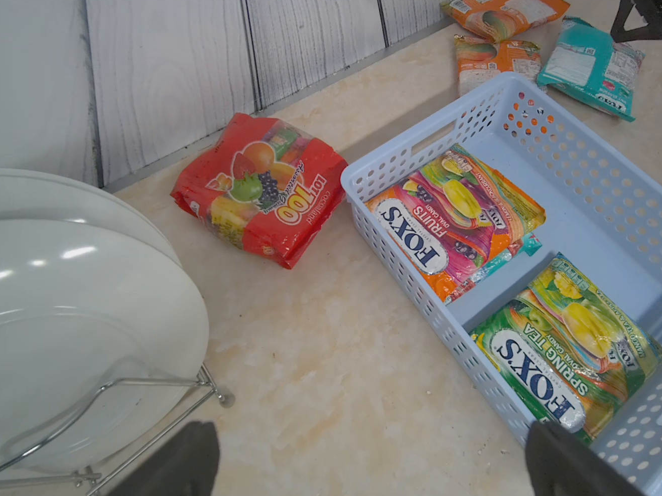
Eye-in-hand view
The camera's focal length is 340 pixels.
the red bag near x=261, y=187 width across (centimeters) ... 14.9
dist the white plate near x=16, y=312 to the red bag near x=261, y=187 (centimeters) ... 21.7
